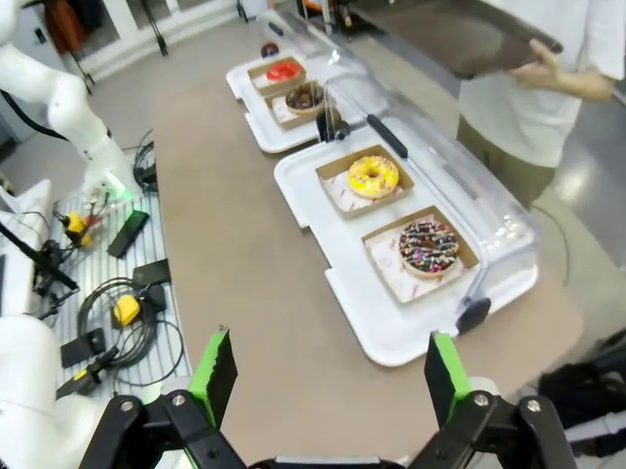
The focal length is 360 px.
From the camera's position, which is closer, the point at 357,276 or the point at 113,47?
the point at 357,276

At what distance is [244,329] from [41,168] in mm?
3366

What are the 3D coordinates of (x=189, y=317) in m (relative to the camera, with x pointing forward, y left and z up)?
(0.568, 0.209, -0.140)

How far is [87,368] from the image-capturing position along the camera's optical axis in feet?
2.096

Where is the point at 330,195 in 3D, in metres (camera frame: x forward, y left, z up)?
(0.647, -0.031, 0.071)

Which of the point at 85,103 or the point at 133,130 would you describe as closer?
the point at 85,103

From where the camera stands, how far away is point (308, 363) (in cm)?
49.2

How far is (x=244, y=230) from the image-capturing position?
65.5cm

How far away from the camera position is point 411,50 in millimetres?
2677

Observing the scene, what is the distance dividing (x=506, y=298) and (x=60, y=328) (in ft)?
3.332

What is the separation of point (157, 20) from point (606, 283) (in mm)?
4665

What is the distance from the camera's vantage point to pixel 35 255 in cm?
59.5

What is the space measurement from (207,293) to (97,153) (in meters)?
0.635

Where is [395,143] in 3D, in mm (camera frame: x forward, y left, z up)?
(434, -105, 115)

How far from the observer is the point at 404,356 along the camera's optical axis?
44.9 cm

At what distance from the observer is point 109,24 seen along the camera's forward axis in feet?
10.044

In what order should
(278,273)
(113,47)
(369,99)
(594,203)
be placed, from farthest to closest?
(113,47)
(594,203)
(278,273)
(369,99)

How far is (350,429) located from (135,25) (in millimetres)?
4402

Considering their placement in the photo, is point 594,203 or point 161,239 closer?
point 161,239

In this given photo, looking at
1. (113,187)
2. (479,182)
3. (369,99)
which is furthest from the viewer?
(113,187)

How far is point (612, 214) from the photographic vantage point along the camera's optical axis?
4.903 feet

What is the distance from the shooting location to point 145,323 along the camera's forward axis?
0.722 meters

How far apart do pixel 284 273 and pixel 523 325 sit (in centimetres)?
39.5
